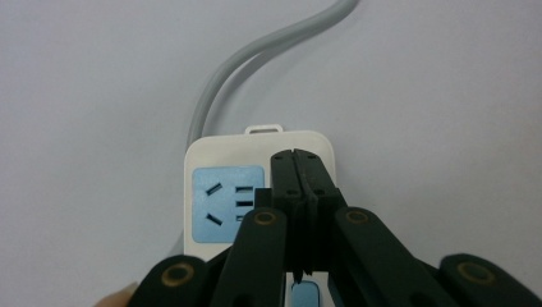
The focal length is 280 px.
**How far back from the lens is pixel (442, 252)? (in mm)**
Estimated at 138 mm.

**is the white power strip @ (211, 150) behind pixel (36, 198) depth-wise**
No.

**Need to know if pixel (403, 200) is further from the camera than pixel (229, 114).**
No.

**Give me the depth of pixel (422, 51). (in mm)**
About 154 mm.

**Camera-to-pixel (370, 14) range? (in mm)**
I'd estimate 162 mm.

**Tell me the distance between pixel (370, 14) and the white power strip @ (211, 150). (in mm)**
The distance is about 121 mm.

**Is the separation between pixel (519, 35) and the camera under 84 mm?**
No.

